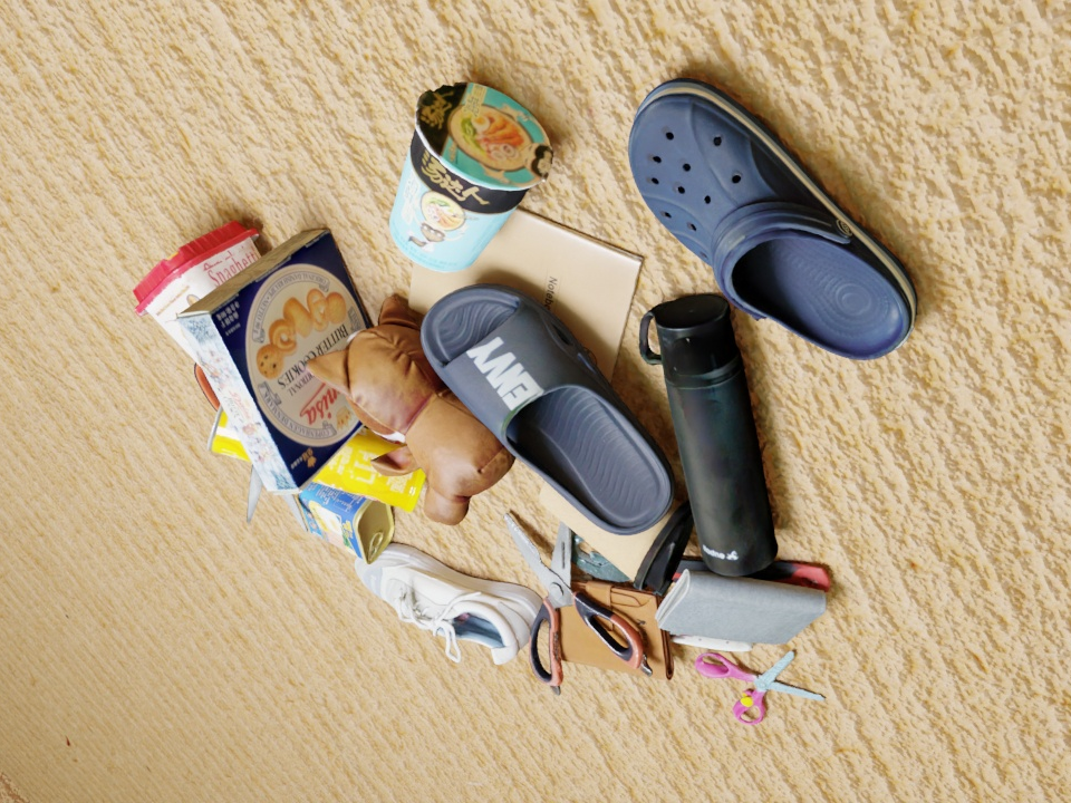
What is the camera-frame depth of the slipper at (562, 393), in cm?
85.4
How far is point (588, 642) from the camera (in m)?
1.05
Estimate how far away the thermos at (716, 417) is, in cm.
86.0
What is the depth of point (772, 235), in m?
0.67
